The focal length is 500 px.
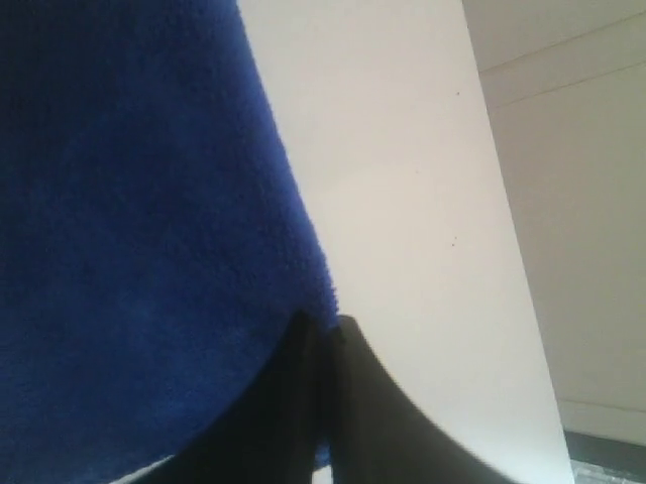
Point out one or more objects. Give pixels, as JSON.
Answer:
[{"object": "blue towel", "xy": [132, 232]}]

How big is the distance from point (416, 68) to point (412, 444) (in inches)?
13.64

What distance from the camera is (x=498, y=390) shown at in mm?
393

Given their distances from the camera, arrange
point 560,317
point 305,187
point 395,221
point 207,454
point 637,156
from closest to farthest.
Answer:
1. point 207,454
2. point 305,187
3. point 395,221
4. point 637,156
5. point 560,317

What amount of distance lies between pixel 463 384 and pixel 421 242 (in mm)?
110

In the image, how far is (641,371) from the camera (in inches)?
29.35

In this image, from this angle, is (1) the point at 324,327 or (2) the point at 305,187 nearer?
(1) the point at 324,327

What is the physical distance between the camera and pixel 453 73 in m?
0.410

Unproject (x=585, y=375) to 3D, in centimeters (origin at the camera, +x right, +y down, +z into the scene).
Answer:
(42.6, 25.1, 81.2)

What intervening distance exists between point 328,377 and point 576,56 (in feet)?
2.407

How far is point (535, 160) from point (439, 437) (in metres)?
0.776

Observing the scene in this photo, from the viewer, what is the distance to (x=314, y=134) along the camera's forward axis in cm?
29.9

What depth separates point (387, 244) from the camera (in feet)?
1.080

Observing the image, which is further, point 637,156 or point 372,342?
point 637,156

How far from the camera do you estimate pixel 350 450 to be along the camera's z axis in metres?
0.068

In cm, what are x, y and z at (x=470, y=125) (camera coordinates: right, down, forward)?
(12.4, -7.9, 41.7)

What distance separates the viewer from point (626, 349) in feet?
2.463

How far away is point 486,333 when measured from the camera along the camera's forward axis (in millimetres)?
392
